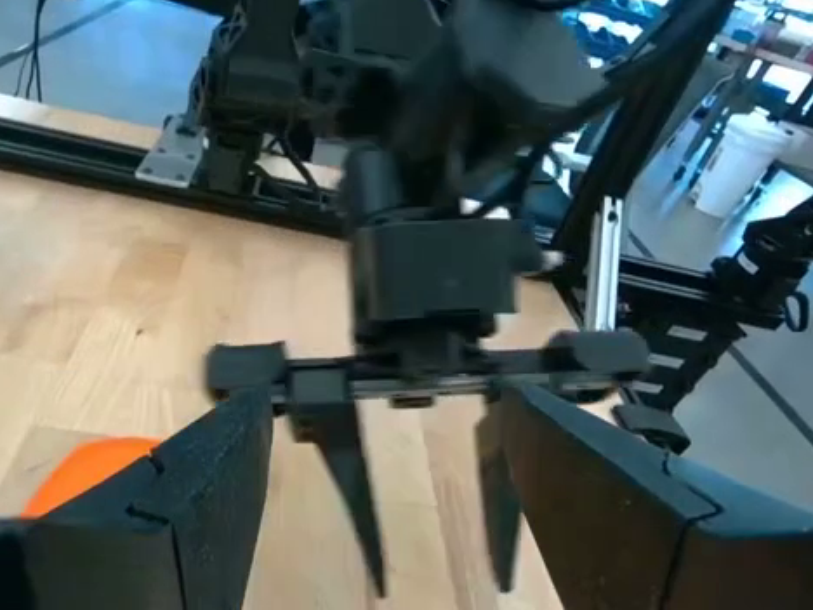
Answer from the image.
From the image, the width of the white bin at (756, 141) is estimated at 0.3 meters.
